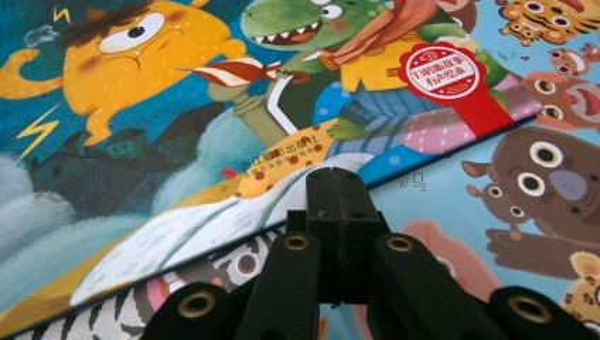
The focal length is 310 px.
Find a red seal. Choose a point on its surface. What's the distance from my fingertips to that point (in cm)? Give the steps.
Where the fingertips would meet: pixel (323, 187), depth: about 11.2 cm
Red seal: pixel (442, 72), depth: about 12.4 cm
Forward = object depth - fingertip depth = 12.4 - 11.2 = 1.2 cm
Right of the fingertips: about 4.9 cm
Down from the fingertips: about -4.6 cm
Straight-line distance = sqrt(forward^2 + right^2 + down^2) = sqrt(1.2^2 + 4.9^2 + (-4.6)^2) = 6.8 cm
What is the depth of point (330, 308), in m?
0.09
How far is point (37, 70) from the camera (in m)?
0.16
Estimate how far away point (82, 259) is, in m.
0.09
